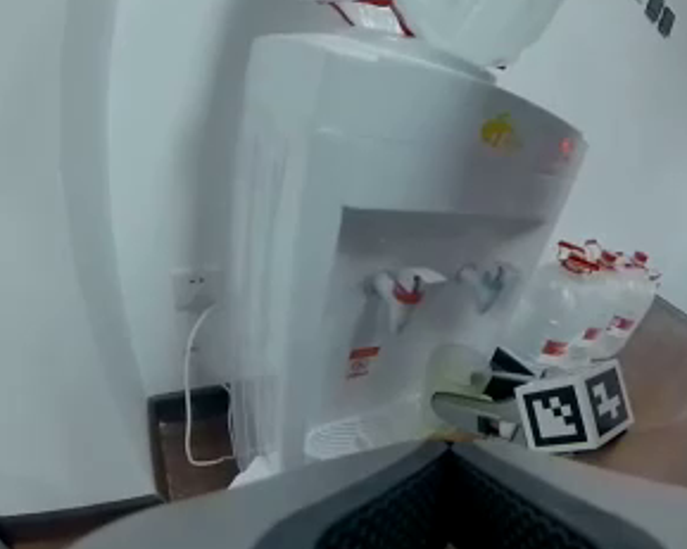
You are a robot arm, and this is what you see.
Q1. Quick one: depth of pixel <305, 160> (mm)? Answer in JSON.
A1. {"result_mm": 236}

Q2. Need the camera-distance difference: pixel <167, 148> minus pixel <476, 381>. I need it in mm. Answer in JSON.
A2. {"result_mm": 247}

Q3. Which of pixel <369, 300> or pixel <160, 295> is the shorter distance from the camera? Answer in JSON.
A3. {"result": "pixel <369, 300>"}

